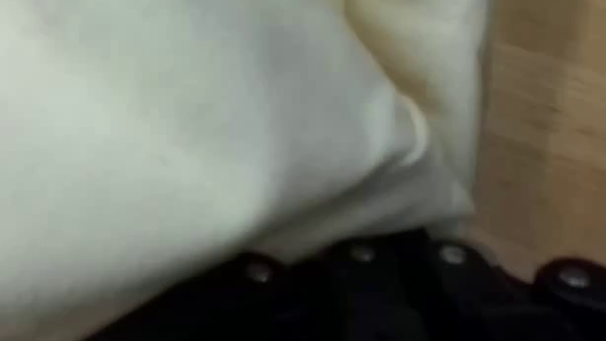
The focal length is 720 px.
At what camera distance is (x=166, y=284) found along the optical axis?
0.12 meters

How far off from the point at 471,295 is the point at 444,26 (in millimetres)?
63

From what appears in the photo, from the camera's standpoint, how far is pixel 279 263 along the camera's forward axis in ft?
0.40

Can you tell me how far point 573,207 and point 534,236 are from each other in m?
0.01

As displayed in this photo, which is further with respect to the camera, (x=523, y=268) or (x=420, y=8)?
(x=523, y=268)

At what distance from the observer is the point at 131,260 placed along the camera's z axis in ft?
0.40

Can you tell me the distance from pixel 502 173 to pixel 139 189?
0.359ft

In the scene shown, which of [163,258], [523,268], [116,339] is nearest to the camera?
[116,339]

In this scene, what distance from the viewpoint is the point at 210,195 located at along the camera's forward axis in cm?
12.0

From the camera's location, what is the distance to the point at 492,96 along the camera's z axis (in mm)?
203

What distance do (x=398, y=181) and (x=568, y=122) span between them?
86 millimetres

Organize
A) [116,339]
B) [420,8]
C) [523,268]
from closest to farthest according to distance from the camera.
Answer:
[116,339] < [420,8] < [523,268]

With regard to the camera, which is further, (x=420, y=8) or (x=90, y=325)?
(x=420, y=8)

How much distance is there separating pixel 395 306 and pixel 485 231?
9.1cm

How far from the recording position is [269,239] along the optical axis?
127mm

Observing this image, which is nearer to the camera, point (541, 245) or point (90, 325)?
point (90, 325)

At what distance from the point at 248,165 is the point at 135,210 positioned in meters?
0.02

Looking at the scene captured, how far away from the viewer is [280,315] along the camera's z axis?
0.389ft

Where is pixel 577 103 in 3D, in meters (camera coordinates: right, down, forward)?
(0.073, -0.018, 0.202)

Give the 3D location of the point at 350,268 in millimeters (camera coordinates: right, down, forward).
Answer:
(8, 17, 124)

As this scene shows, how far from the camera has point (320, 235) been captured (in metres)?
0.13

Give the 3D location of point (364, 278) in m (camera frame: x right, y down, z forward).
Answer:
(0.010, 0.018, 0.120)

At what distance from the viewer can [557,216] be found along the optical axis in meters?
0.19
